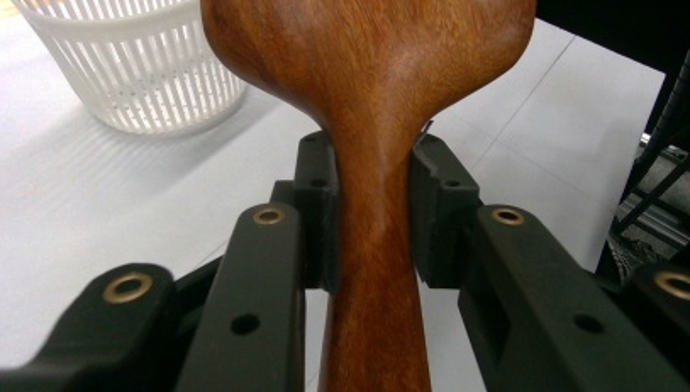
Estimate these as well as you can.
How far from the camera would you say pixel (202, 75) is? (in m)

Roughly 0.246 metres

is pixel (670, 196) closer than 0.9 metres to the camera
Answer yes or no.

No

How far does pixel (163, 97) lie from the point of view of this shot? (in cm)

Roughly 23.7 centimetres

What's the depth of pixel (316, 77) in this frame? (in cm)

Roughly 8.0 centimetres

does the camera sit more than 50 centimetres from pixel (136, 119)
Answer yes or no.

No

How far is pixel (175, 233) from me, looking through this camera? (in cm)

Roughly 22.8 centimetres

